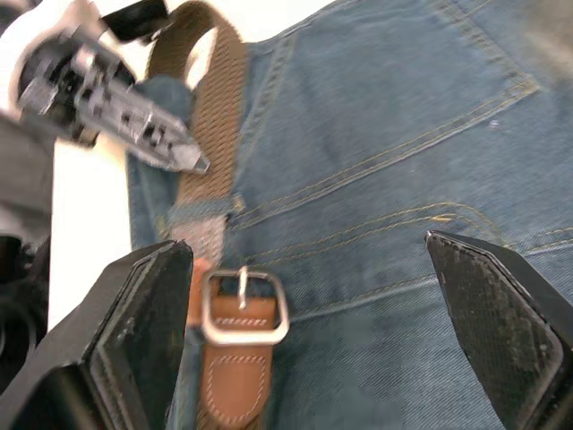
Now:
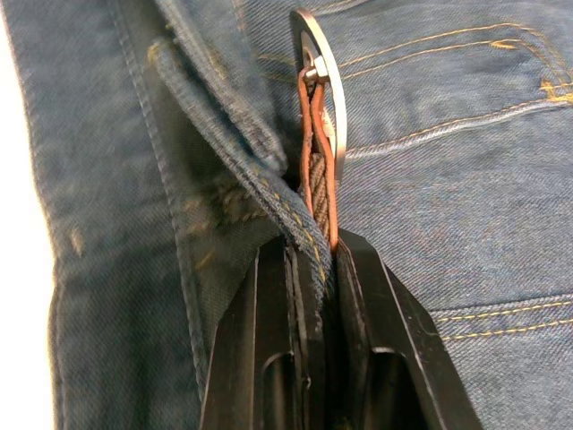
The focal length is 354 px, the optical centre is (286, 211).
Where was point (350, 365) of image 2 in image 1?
on the gripper
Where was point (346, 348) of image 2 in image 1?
on the gripper
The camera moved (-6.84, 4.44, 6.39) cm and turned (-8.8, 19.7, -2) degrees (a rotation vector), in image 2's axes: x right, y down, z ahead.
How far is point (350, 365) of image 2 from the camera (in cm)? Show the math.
Same point in image 1: it moves with the camera, so can't triangulate
Depth by eye ≈ 6.3 cm
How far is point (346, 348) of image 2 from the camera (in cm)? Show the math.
Same point in image 1: it moves with the camera, so can't triangulate
Depth by eye ≈ 6.5 cm
